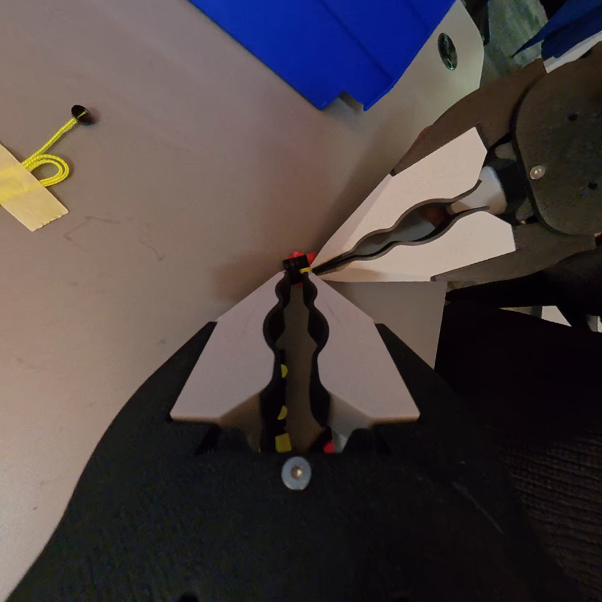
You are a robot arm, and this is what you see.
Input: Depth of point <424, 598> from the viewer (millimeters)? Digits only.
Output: 37
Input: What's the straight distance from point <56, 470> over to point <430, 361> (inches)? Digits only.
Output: 10.1
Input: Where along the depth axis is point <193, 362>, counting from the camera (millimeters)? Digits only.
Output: 79
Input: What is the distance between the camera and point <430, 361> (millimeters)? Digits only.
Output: 235
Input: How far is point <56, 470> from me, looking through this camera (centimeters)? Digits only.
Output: 10.6
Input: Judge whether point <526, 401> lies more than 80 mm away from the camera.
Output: yes
